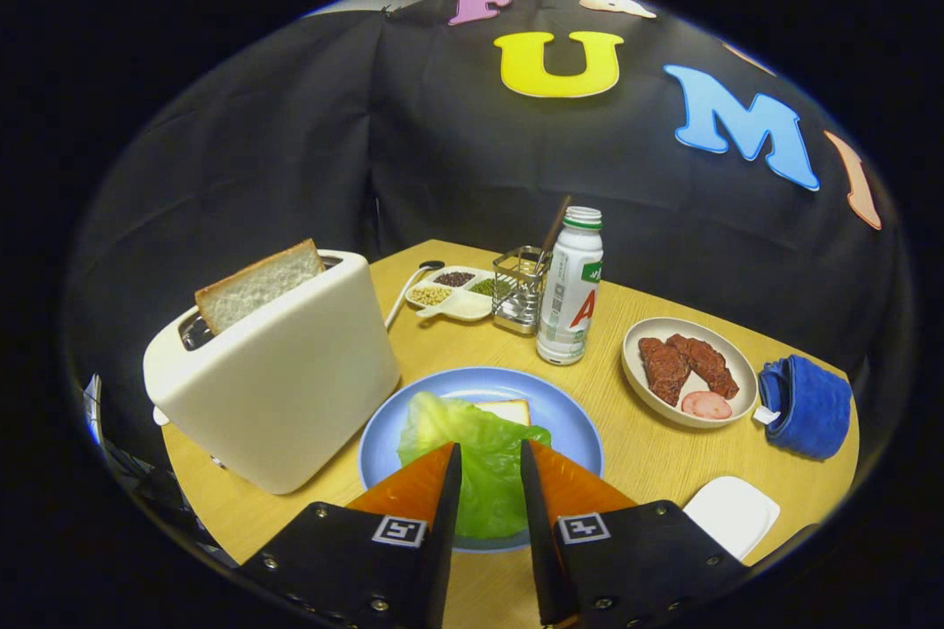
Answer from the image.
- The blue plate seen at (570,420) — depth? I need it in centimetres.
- 25.9 cm.
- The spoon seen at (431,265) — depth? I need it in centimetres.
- 62.1 cm.
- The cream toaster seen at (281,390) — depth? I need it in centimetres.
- 16.9 cm.
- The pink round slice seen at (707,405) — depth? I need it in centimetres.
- 26.3 cm.
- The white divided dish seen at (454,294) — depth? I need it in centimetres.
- 48.6 cm.
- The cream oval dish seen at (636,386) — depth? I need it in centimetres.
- 29.1 cm.
